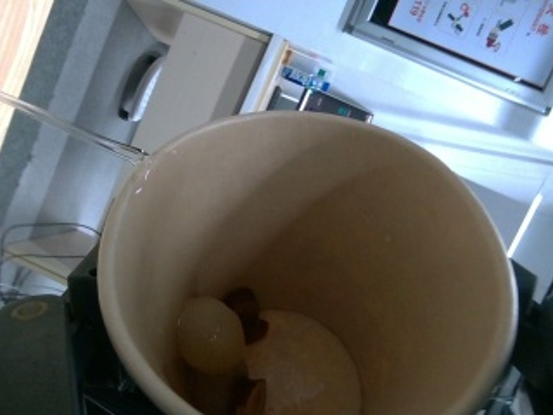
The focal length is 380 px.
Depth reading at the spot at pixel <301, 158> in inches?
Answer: 4.7
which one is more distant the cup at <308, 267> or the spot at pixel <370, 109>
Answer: spot at pixel <370, 109>
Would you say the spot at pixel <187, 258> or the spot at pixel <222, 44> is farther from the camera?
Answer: spot at pixel <222, 44>
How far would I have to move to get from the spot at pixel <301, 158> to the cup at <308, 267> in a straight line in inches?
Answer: 2.2
